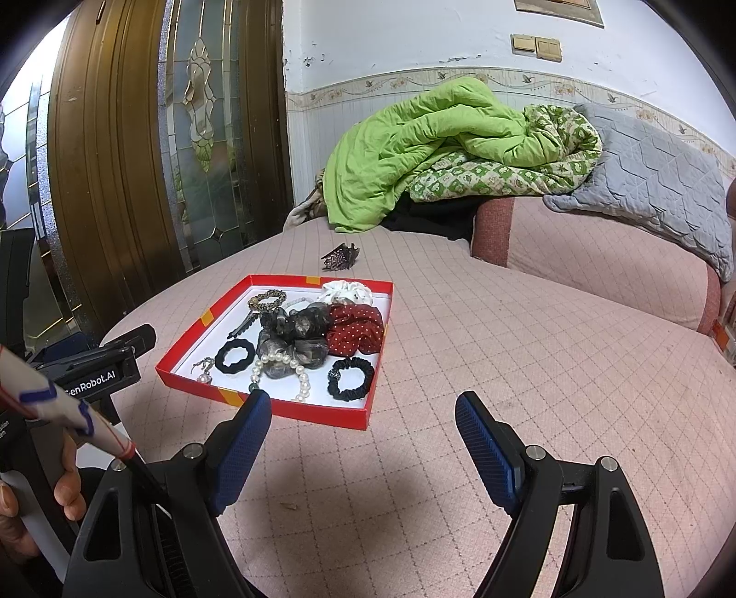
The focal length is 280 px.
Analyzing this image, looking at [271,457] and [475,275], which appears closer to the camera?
[271,457]

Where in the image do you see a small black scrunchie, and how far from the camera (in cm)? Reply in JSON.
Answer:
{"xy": [352, 377], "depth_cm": 30.4}

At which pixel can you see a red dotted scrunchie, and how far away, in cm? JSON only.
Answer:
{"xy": [357, 329], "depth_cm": 32.9}

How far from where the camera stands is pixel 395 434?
248mm

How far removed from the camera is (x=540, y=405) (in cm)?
26.2

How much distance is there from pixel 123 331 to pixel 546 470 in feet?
2.107

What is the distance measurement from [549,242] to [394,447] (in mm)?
590

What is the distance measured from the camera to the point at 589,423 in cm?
22.7

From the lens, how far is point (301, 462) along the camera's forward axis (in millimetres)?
220

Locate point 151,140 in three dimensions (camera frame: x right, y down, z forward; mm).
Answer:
(-698, -584, 589)

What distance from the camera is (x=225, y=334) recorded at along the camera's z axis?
374 millimetres

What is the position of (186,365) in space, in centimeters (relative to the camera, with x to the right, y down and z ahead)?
(-23.3, 6.4, 31.7)

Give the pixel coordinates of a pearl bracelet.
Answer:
(303,381)

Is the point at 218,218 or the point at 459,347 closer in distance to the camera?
the point at 459,347

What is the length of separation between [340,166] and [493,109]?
49.0 centimetres

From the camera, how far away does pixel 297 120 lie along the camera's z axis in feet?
3.389

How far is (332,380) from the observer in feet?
0.952

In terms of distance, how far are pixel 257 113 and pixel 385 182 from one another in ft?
2.373

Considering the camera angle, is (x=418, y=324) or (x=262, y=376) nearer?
(x=262, y=376)

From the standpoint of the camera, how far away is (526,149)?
505 mm
